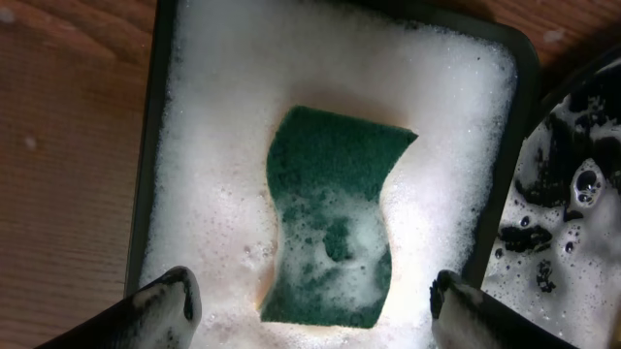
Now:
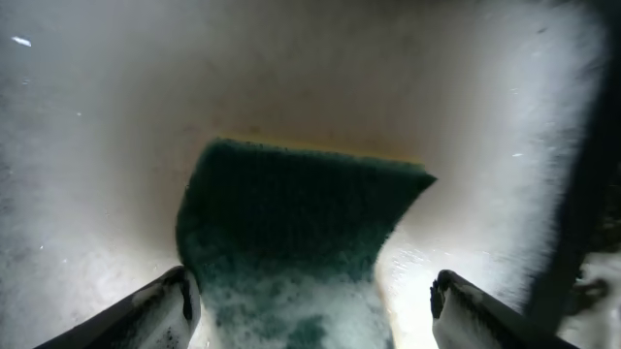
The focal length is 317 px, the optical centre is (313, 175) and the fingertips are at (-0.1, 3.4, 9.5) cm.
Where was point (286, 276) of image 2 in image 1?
[330, 187]
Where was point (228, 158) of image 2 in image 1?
[303, 115]
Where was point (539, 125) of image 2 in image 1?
[480, 114]
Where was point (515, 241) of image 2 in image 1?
[467, 186]
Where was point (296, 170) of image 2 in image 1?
[339, 125]
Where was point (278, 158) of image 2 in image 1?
[331, 117]
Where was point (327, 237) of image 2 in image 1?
[355, 166]
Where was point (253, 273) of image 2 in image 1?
[311, 184]
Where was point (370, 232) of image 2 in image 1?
[379, 166]
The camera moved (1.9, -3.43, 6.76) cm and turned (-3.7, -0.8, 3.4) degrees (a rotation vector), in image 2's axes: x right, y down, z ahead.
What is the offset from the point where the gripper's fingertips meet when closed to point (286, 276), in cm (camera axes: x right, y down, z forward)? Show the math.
Same point in image 1: (330, 187)
Lens distortion: small
Corrected for the turn = (330, 187) rotated by (3.7, 0.8, -3.4) degrees = (335, 165)
Shift in y = 165 - 276 = -111 px
Pixels from centre = 165 - 175 = -10 px
Depth = (focal length × move down - pixels from centre × move ahead) / shift = (317 × (-3.43) - (-10) × 6.76) / (-111) = (-1087.31 - (-67.6)) / (-111) = -1019.71 / (-111) = 9.2 cm
Right of the camera = (x - centre x) × depth / focal length = (286 - 313) × 9.2 / 317 = -0.8 cm
Down from the camera = (y - centre y) × depth / focal length = (276 - 175) × 9.2 / 317 = 2.9 cm
From the fingertips = (right, down, depth) - fingertips = (-0.8, 2.9, 9.2) - (-0.1, 3.4, 9.5) = (-0.7, -0.5, -0.3) cm
Between the fingers? yes
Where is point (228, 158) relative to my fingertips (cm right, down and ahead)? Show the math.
Same point in image 1: (303, 115)
Lens distortion: small
Corrected for the turn = (303, 115) rotated by (3.7, 0.8, -3.4) degrees = (303, 94)
Shift in x = 303 - 228 = 75 px
Pixels from centre = 303 - 313 = -10 px
Depth = (focal length × move right - pixels from centre × move ahead) / shift = (317 × 1.9 - (-10) × 6.76) / 75 = (602.3 - (-67.6)) / 75 = 669.9 / 75 = 8.9 cm
Right of the camera = (x - centre x) × depth / focal length = (228 - 313) × 8.9 / 317 = -2.4 cm
Down from the camera = (y - centre y) × depth / focal length = (158 - 175) × 8.9 / 317 = -0.5 cm
From the fingertips = (right, down, depth) - fingertips = (-2.4, -0.5, 8.9) - (-0.1, 3.4, 9.5) = (-2.3, -3.9, -0.6) cm
Between the fingers? no
